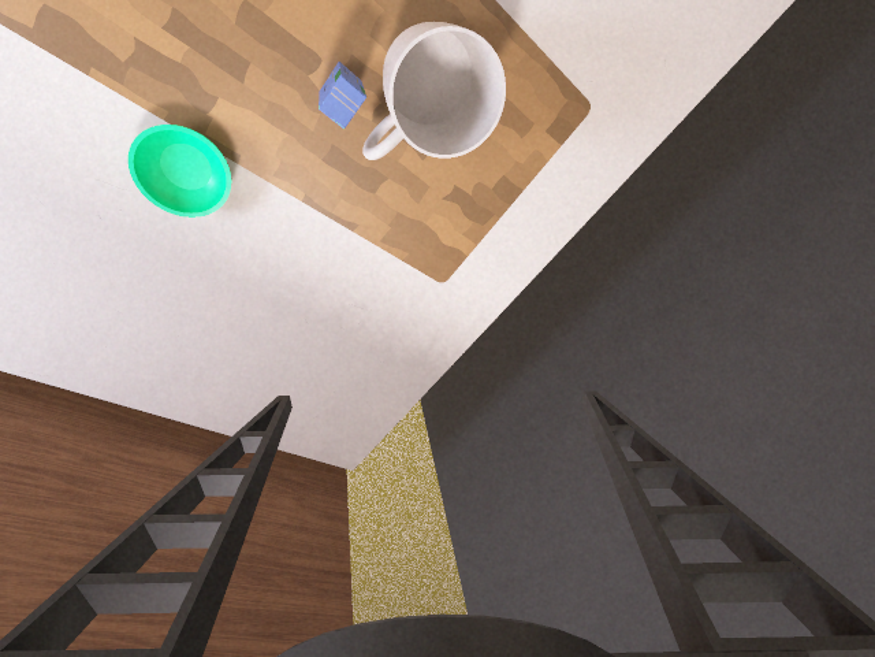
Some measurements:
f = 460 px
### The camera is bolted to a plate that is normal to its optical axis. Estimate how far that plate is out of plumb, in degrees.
51 deg

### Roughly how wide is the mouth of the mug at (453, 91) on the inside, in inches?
3.4 inches

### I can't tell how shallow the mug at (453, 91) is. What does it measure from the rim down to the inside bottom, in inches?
3.3 inches

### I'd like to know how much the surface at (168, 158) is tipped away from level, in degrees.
1 deg

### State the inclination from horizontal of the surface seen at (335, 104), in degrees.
0 deg

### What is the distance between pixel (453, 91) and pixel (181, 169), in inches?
10.4 inches

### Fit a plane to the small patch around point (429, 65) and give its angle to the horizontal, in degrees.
0 deg

